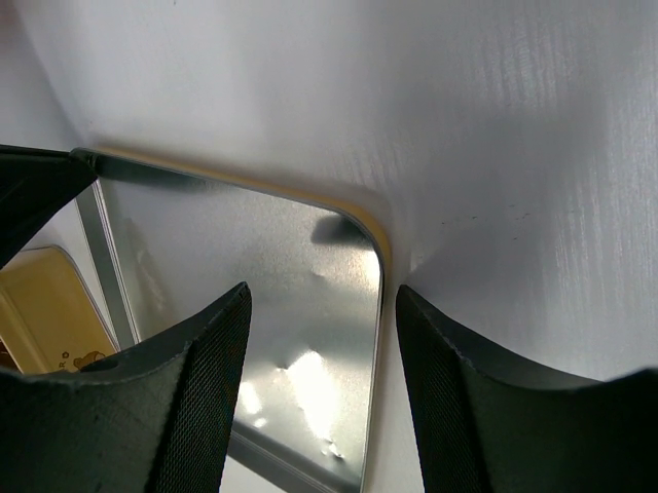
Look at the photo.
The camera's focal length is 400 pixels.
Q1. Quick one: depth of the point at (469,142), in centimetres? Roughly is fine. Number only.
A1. 12

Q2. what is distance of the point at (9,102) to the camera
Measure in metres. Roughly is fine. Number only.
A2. 0.24

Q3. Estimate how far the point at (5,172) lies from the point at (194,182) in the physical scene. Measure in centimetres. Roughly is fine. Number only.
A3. 9

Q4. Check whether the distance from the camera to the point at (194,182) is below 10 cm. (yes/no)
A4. No

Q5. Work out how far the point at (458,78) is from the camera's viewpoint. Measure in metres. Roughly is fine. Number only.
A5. 0.11

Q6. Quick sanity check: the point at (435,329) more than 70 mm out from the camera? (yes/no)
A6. Yes

